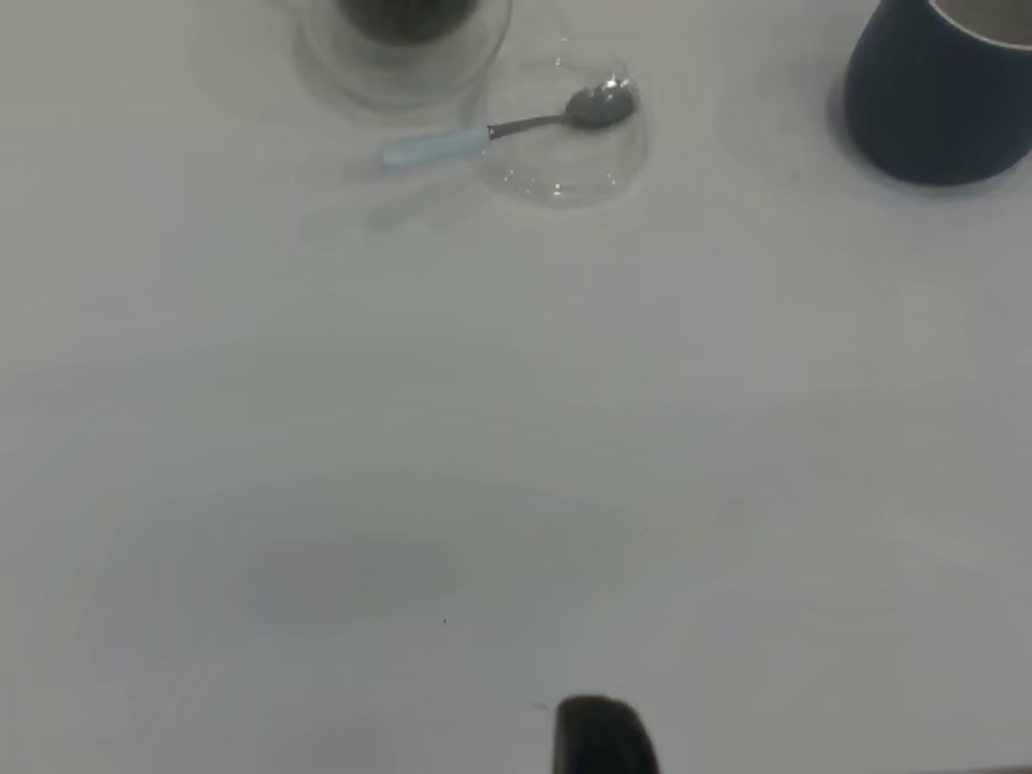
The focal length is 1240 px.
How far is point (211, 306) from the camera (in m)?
0.545
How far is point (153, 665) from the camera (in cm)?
47.2
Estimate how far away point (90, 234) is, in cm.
56.0
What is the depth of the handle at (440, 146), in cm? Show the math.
Real size ~ 5.2 cm
Opposite edges: (381, 158), (488, 137)
Size in the image = sqrt((488 - 381)**2 + (158 - 137)**2) = 109 px
Distance = focal length * real size / size in the image = 1240 * 5.2 / 109 = 59.2 cm
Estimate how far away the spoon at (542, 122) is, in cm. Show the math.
Real size ~ 12.6 cm
Opposite edges: (387, 167), (633, 96)
Size in the image = sqrt((633 - 387)**2 + (167 - 96)**2) = 256 px
Distance = focal length * real size / size in the image = 1240 * 12.6 / 256 = 61.0 cm
